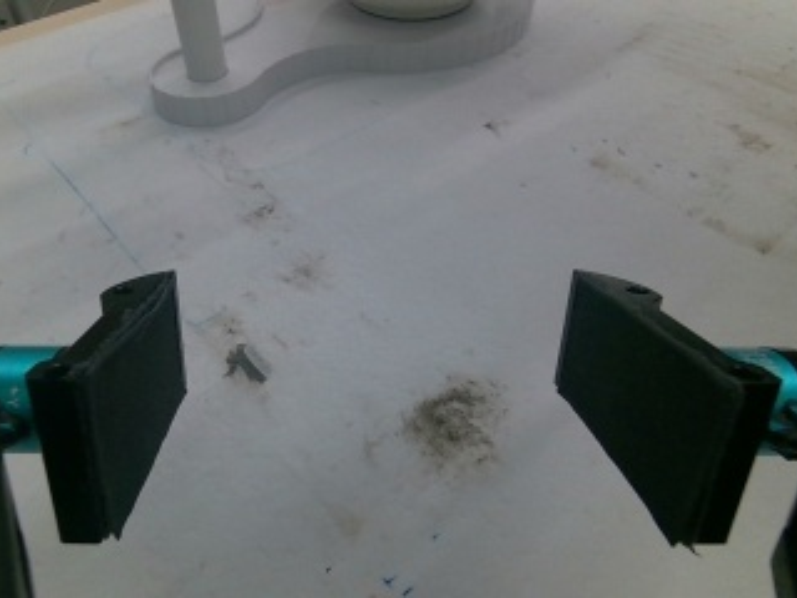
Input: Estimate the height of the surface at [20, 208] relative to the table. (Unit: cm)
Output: about 0.0 cm
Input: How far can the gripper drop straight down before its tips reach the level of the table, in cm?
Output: about 5.4 cm
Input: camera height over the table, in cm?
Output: about 14.6 cm
